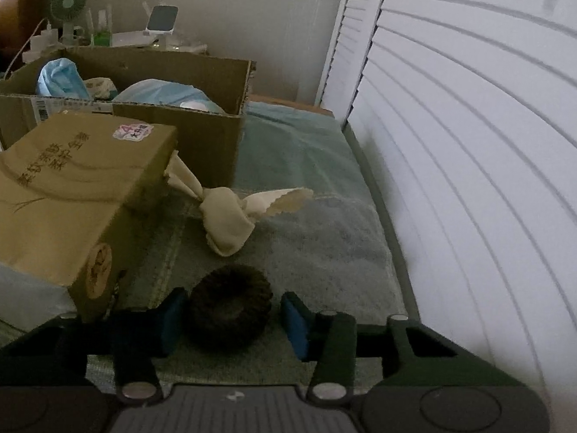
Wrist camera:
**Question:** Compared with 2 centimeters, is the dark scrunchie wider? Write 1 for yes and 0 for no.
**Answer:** 1

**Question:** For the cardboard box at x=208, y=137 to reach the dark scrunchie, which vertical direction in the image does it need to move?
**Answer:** Down.

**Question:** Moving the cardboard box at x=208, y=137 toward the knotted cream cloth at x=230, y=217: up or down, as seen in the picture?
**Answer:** Down.

